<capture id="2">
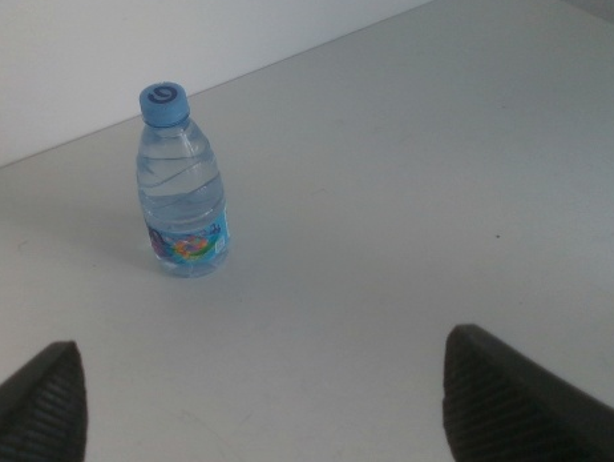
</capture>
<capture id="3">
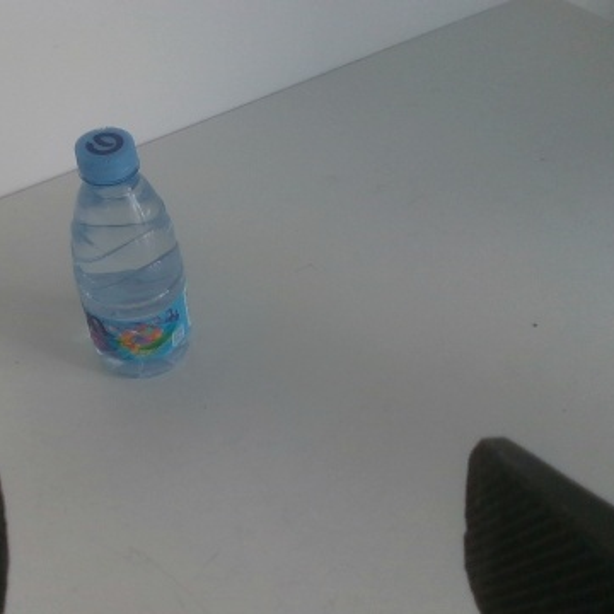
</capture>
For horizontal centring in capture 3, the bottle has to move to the right.
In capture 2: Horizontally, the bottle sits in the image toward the left.
